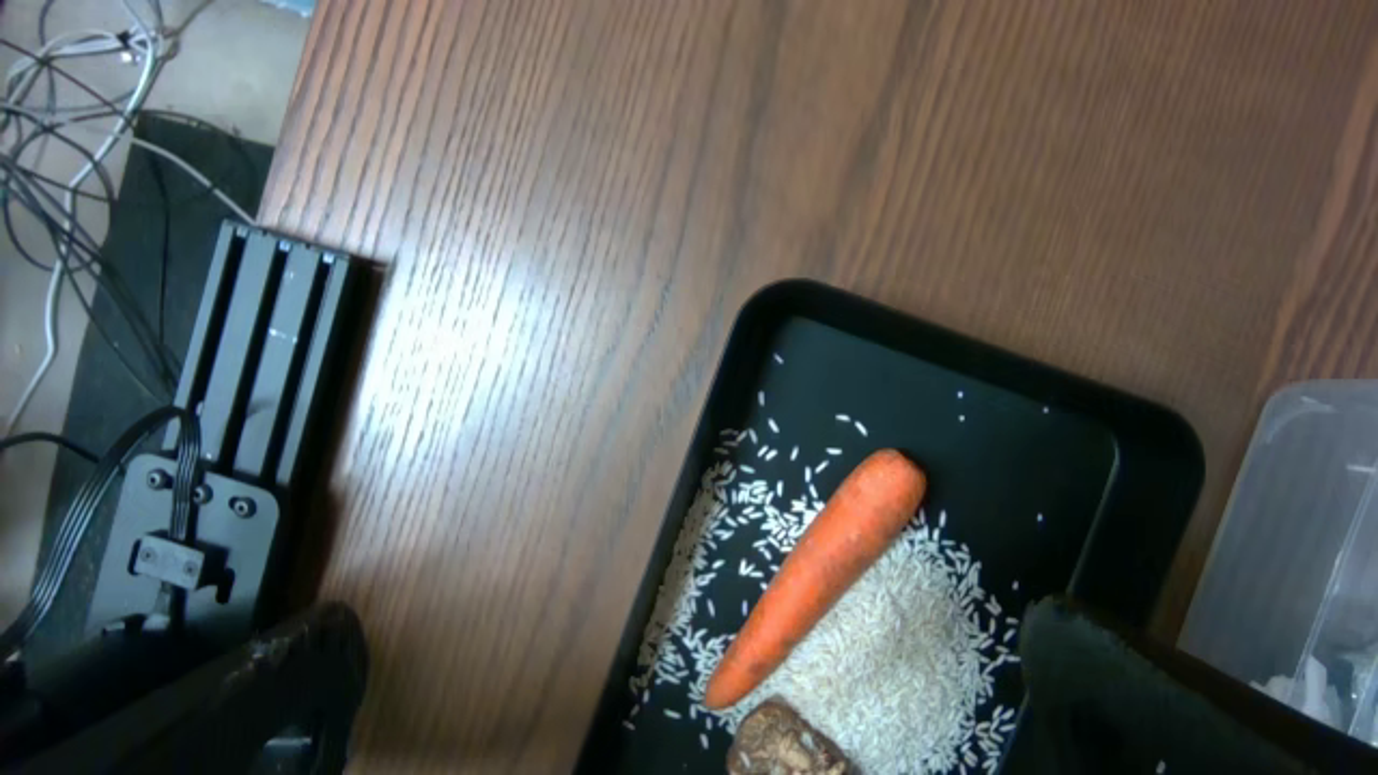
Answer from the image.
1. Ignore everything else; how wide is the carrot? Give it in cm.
2.7 centimeters
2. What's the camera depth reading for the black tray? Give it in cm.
29.8 centimeters
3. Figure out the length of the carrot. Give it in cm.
13.5 centimeters
